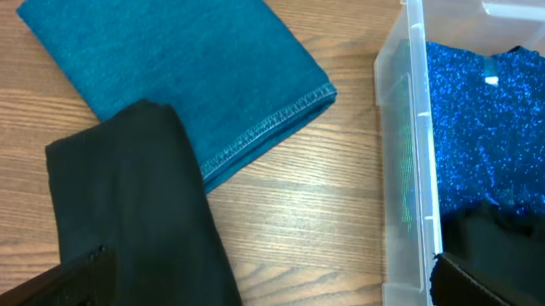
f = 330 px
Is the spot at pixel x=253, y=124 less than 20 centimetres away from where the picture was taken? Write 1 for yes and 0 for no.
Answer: 0
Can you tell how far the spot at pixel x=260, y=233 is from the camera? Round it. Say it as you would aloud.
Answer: thirty-five centimetres
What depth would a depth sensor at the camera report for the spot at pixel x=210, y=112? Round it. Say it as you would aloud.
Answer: thirty-three centimetres
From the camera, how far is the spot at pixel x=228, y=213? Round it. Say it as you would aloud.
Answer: thirty-six centimetres
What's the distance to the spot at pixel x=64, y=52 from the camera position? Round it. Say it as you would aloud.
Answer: thirty-four centimetres
